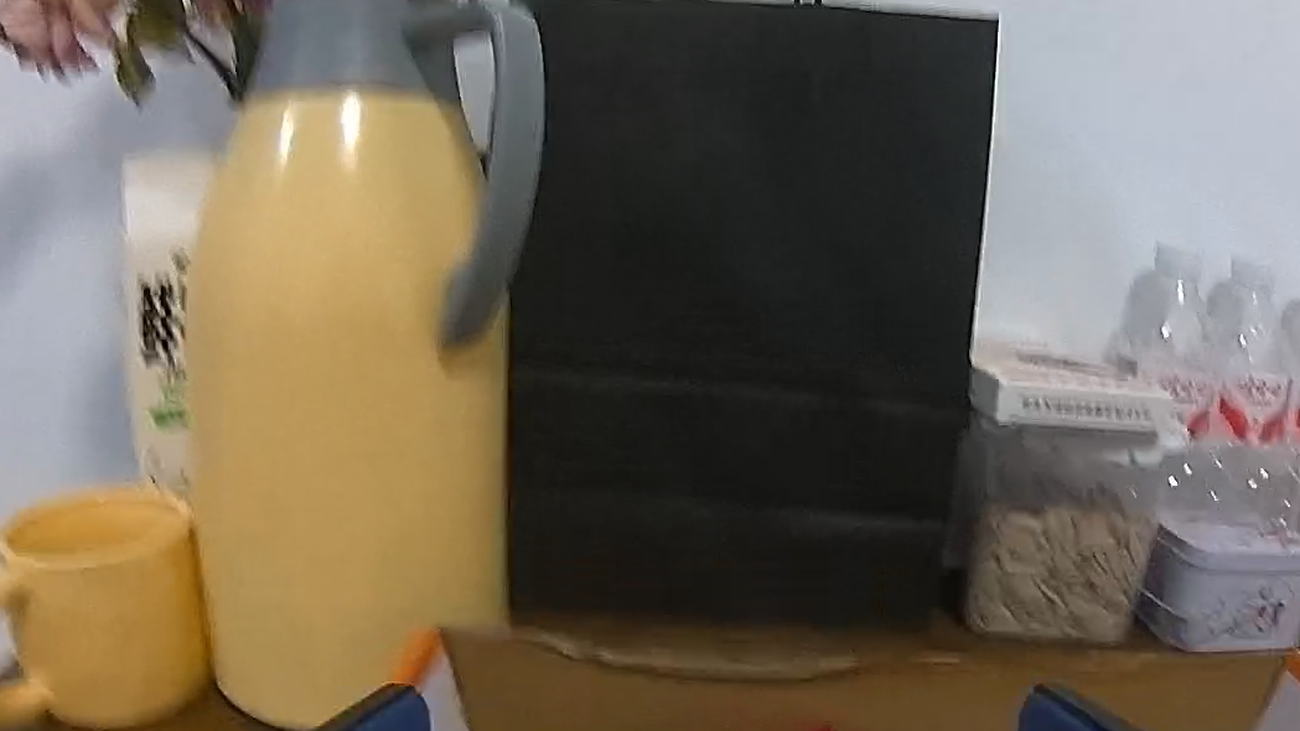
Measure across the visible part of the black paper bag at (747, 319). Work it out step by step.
Physical size ≈ 32.3 cm
Opposite edges: (739, 625), (756, 1)
Apparent size = √((756 - 739)² + (625 - 1)²) = 624 px
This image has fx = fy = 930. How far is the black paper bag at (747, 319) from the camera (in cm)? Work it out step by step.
Depth = focal length · physical size / apparent size = 930 · 32.3 / 624 = 48.1 cm
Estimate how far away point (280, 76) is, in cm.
30.4
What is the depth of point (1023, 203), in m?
0.549
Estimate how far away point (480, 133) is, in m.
0.458
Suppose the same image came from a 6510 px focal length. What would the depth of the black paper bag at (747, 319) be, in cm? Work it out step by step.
Depth = focal length · physical size / apparent size = 6510 · 32.3 / 624 = 337.0 cm
